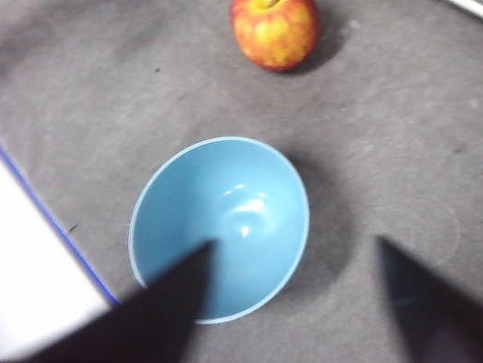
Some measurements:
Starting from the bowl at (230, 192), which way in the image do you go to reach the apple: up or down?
up
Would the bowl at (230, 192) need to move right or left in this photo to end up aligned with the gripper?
right
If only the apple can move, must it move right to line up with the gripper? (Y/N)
Y
